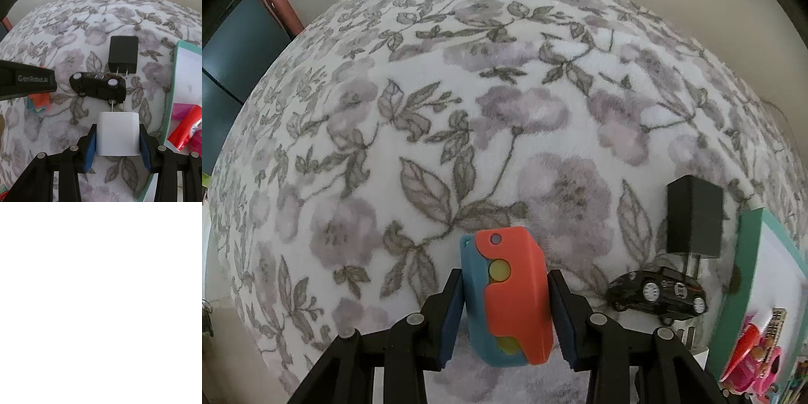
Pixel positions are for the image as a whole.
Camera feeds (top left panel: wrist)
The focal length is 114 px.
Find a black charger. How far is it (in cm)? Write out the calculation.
Location: (124, 57)
Edge pixels: (108, 54), (137, 56)
Apparent size = √((137 - 108)² + (56 - 54)²) = 29 px
Actual size ≈ 3.8 cm
Distance from the camera = focal length · actual size / apparent size = 114 · 3.8 / 29 = 14.9 cm
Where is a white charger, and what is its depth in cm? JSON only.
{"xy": [118, 134], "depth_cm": 10.1}
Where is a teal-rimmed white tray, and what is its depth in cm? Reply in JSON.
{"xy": [173, 86], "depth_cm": 11.8}
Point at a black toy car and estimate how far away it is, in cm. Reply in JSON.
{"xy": [99, 87], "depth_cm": 12.7}
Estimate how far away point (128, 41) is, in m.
0.149
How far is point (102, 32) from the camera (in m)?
0.201
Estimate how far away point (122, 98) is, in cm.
13.5
